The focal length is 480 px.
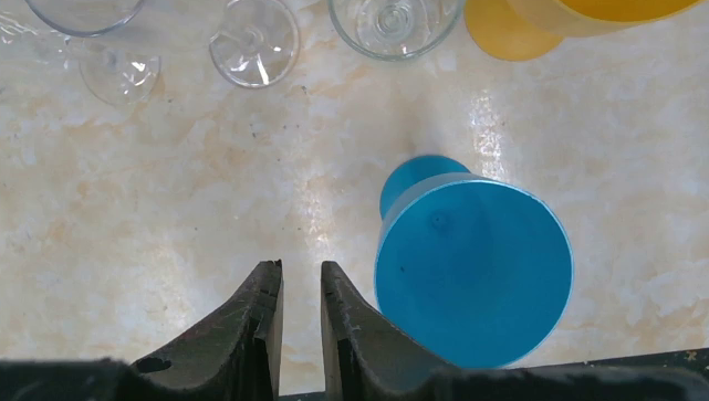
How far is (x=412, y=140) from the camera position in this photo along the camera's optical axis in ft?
1.179

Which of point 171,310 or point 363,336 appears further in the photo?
point 171,310

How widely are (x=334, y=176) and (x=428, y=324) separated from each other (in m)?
0.165

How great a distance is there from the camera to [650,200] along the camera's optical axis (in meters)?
0.356

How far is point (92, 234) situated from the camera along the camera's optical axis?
0.390 meters

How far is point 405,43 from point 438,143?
7.5 centimetres

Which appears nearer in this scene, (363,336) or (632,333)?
(363,336)

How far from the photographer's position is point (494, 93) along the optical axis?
1.147ft

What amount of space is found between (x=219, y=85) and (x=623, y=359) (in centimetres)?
37.3

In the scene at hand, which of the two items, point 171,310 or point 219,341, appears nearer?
point 219,341

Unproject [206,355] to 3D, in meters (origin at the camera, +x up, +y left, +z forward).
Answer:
(-0.025, 0.024, 0.074)

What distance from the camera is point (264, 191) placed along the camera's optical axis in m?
0.374

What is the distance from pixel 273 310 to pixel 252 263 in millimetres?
291

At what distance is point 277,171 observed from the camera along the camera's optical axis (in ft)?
1.214

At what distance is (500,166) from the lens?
36.0 cm

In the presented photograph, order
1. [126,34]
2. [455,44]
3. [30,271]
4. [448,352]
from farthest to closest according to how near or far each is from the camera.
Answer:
[30,271], [455,44], [448,352], [126,34]

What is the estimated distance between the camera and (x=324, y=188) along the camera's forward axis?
1.214 feet

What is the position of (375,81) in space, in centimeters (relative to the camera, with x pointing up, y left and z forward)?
(8.7, -1.4, 35.4)

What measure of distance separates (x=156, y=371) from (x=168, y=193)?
34.0 cm

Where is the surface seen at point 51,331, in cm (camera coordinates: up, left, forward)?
(-12.1, 27.7, 41.0)

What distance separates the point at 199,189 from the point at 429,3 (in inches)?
8.71

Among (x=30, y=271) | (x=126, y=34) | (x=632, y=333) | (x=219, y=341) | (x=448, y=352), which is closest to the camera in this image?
(x=219, y=341)

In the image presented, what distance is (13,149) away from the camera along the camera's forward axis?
0.382 metres
